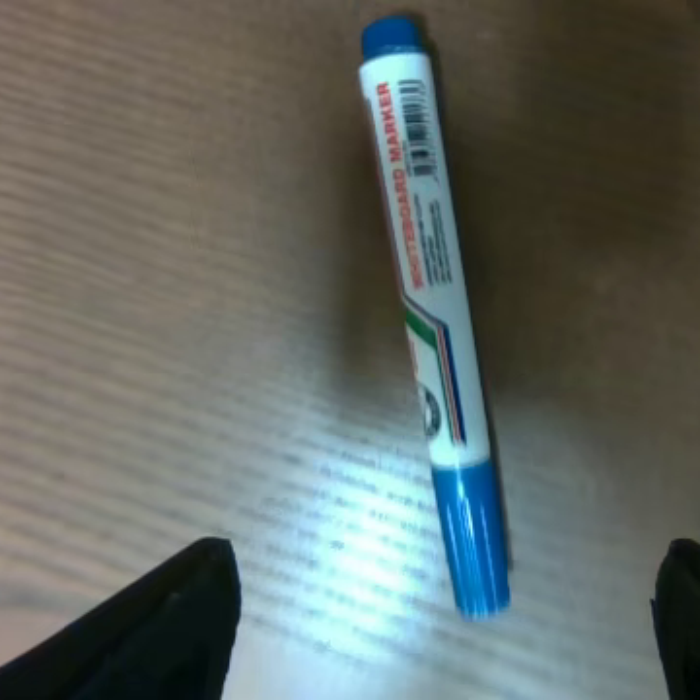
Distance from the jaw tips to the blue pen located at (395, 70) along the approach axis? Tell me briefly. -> 7.8 cm forward.
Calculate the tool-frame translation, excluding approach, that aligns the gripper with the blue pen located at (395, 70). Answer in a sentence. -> The alignment correction needed for the blue pen located at (395, 70) in the tool frame is 0.9 cm to the left and 6.7 cm up.
